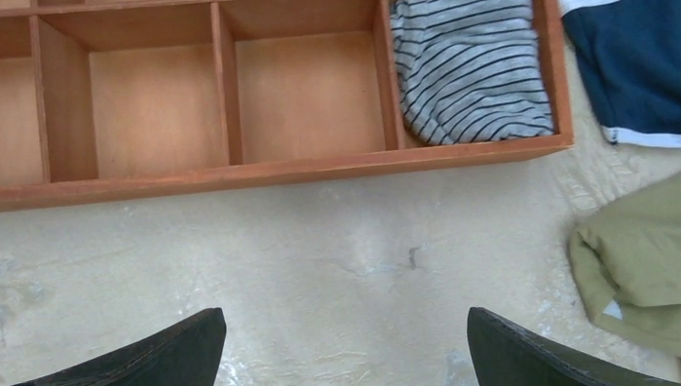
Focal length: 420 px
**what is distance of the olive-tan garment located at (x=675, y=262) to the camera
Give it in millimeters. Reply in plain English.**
Looking through the camera, the olive-tan garment located at (x=675, y=262) is about 230 millimeters away.

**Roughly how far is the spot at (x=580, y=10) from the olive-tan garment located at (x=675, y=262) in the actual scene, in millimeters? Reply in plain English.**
The distance of the spot at (x=580, y=10) from the olive-tan garment located at (x=675, y=262) is about 158 millimeters.

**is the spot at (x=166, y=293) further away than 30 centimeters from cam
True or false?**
False.

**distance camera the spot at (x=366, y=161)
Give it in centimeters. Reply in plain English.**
The camera sees the spot at (x=366, y=161) at a depth of 20.6 centimeters.

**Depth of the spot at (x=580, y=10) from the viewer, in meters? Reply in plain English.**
The camera sees the spot at (x=580, y=10) at a depth of 0.254 meters.

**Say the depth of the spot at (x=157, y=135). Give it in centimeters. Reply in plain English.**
The depth of the spot at (x=157, y=135) is 25.0 centimeters.

